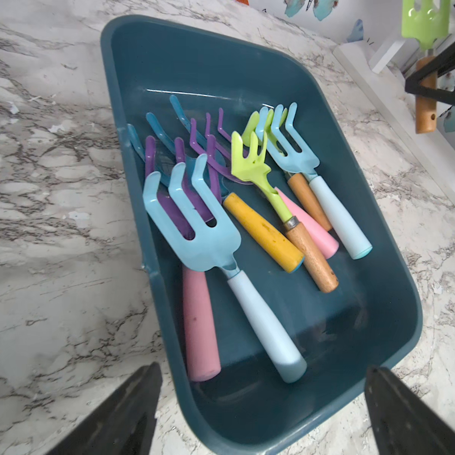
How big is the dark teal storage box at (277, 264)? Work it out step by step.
Real size ≈ 35.0 cm
Edge pixels: (220, 35), (317, 425)
Size in the image = √((317 − 220)² + (425 − 35)²) = 402 px
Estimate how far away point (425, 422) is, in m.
0.063
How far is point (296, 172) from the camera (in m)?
0.323
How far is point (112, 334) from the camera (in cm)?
19.6
